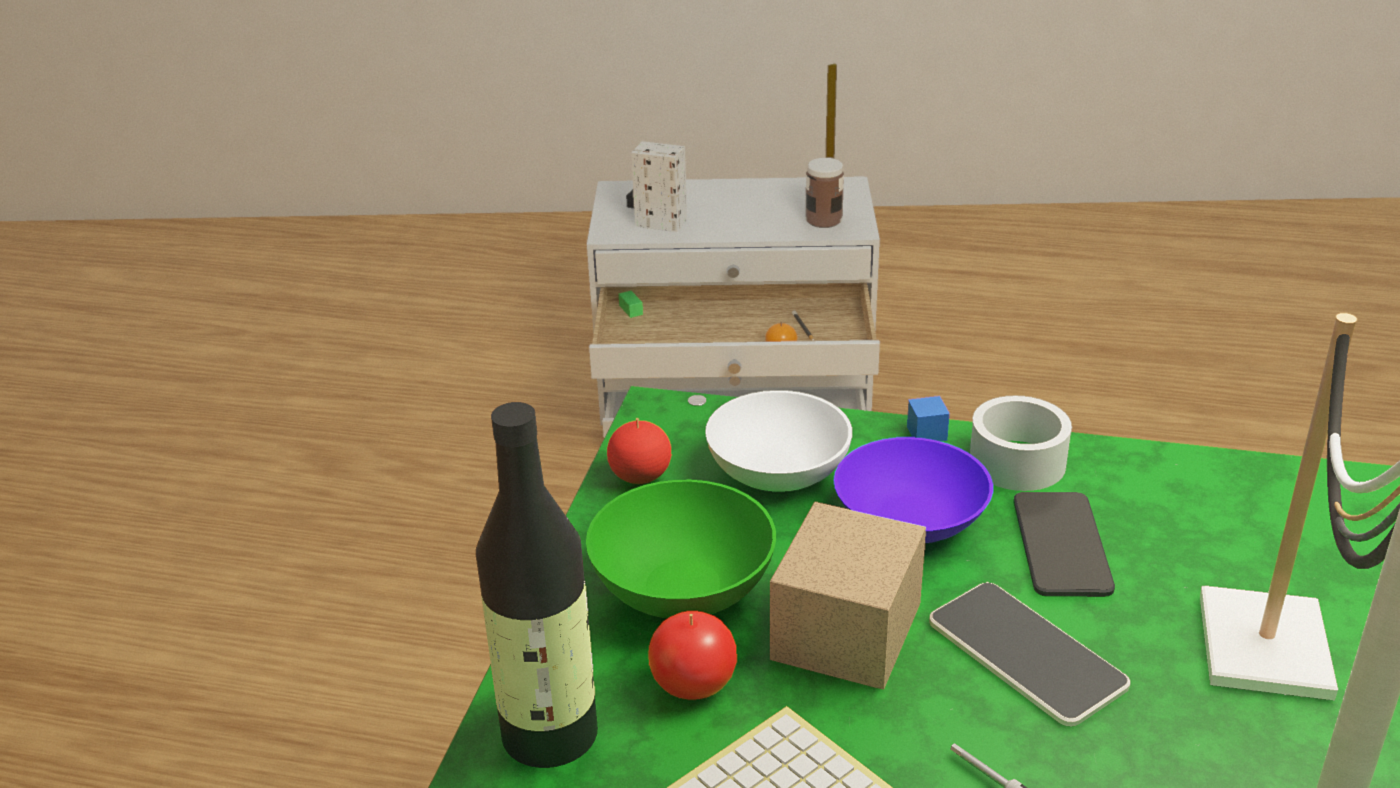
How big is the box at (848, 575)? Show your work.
True span ≈ 13.9 cm
Edges: (823, 673), (865, 513)
Apparent span = sqrt((865 - 823)^2 + (673 - 513)^2) = 165 px
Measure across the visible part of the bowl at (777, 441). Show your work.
True span ≈ 14.0 cm
Edges: (708, 441), (850, 441)
Apparent span = 850 - 708 = 142 px
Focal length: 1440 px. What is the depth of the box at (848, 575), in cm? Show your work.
Distance = focal length * true span / apparent span = 1440 * 13.9 / 165 = 121.3 cm
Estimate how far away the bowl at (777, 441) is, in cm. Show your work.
Distance = focal length * true span / apparent span = 1440 * 14.0 / 142 = 142.0 cm
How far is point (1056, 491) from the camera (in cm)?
138.1
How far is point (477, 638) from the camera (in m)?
2.591
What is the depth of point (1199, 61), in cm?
381.3
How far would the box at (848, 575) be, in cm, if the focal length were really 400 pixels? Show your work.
Distance = focal length * true span / apparent span = 400 * 13.9 / 165 = 33.7 cm
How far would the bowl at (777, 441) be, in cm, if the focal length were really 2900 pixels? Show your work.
Distance = focal length * true span / apparent span = 2900 * 14.0 / 142 = 285.9 cm
